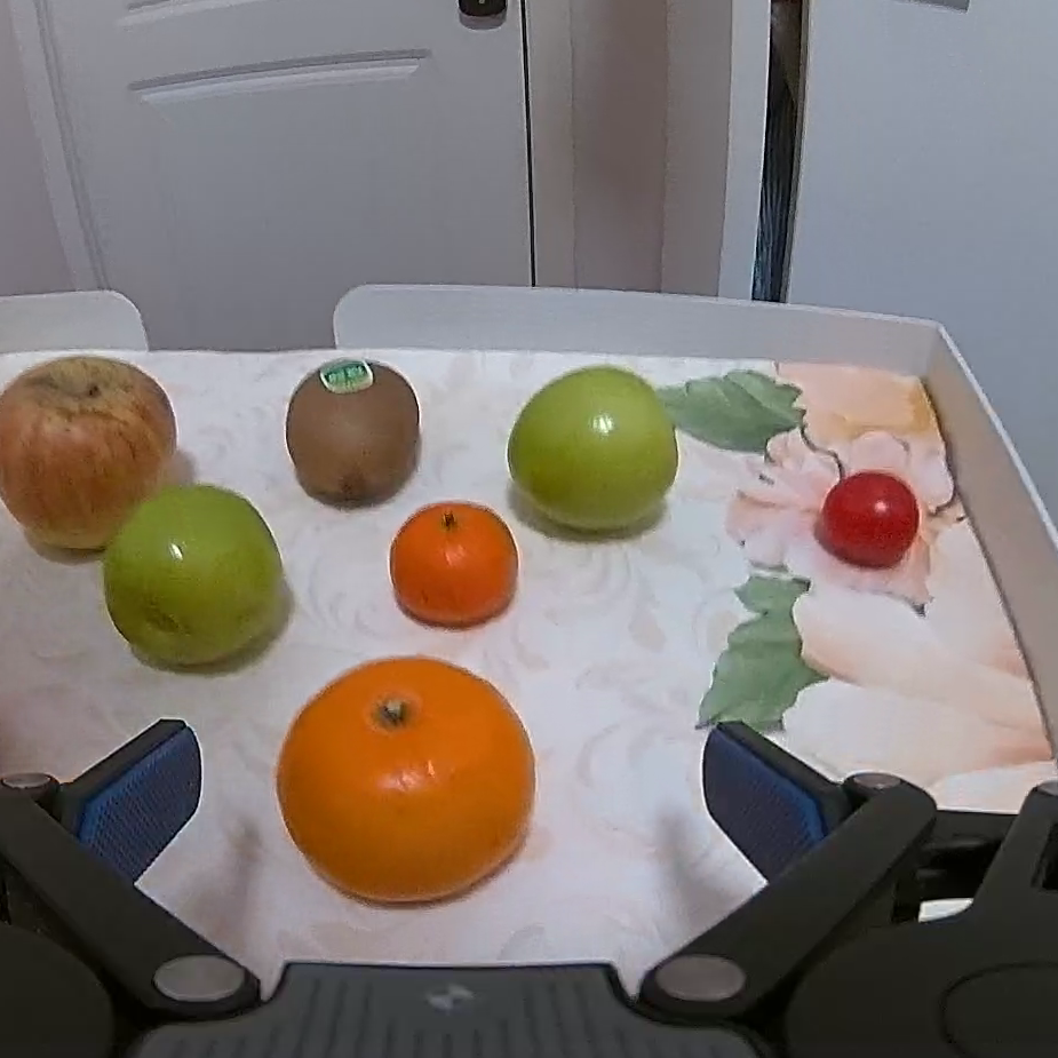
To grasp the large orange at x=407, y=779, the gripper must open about 0.06 meters.
